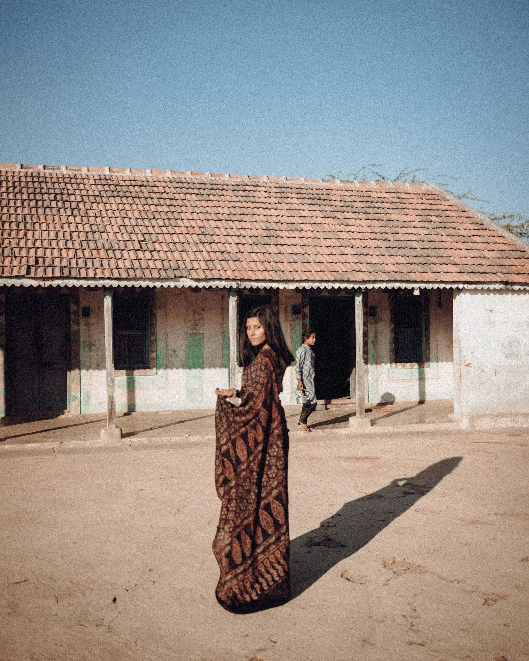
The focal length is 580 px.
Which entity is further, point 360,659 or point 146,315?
point 146,315

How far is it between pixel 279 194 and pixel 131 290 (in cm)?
403

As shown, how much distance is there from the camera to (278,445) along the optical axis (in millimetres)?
3721

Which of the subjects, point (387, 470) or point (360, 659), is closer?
point (360, 659)

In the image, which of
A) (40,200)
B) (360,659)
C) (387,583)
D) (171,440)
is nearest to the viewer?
(360,659)

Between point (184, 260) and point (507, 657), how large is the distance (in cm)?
794

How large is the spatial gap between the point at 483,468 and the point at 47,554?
5.44 metres

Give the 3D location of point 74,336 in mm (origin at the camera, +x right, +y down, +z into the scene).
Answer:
(-3826, 129, 11602)

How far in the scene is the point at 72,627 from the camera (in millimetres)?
3506

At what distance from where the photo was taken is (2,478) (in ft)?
23.7

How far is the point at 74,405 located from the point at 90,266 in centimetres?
354

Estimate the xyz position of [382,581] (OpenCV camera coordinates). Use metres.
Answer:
(0.85, 1.80, 4.14)

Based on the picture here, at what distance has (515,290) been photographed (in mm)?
10844

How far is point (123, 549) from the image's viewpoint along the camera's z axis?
4.78m

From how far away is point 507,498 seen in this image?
6.13 metres

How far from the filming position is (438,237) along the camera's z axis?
11922 mm

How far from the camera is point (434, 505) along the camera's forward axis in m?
5.94

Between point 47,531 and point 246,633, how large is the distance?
8.47ft

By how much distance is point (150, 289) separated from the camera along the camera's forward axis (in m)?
11.7

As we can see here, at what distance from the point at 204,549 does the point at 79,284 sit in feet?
18.6

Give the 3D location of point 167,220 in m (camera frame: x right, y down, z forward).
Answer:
(-1.89, -2.15, 11.27)

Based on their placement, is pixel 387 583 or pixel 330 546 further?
pixel 330 546

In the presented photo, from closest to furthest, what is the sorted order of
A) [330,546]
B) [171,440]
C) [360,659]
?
1. [360,659]
2. [330,546]
3. [171,440]
